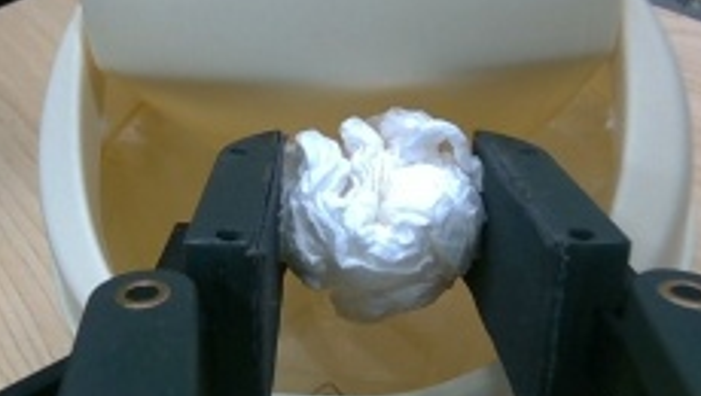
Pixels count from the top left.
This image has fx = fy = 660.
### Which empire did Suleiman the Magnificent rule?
The Ottoman Empire

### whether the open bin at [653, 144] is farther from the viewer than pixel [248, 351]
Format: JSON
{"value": true}

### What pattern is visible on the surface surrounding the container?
The surface displays a light wood-grain pattern.

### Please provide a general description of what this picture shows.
A dark two-jawed gripper holds a crumpled white wad, resembling paper or tissue, above an open off-white container that stands on a wood-grain surface.

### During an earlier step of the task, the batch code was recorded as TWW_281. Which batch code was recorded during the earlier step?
The recorded batch code was TWW_281.

